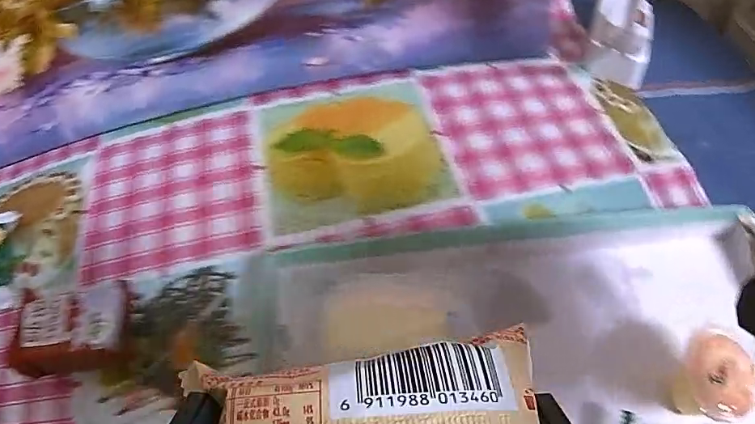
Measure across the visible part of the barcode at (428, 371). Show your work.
Actual size ≈ 3.1 cm
Opposite edges: (354, 374), (497, 370)
Size in pixels = √((497 − 354)² + (374 − 370)²) = 143 px
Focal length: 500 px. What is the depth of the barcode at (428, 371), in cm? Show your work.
Depth = focal length × actual size / size in pixels = 500 × 3.1 / 143 = 10.8 cm
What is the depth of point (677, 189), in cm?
29.1
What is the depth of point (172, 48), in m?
0.314
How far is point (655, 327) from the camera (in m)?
0.244
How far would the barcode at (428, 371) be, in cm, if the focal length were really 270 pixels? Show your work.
Depth = focal length × actual size / size in pixels = 270 × 3.1 / 143 = 5.9 cm
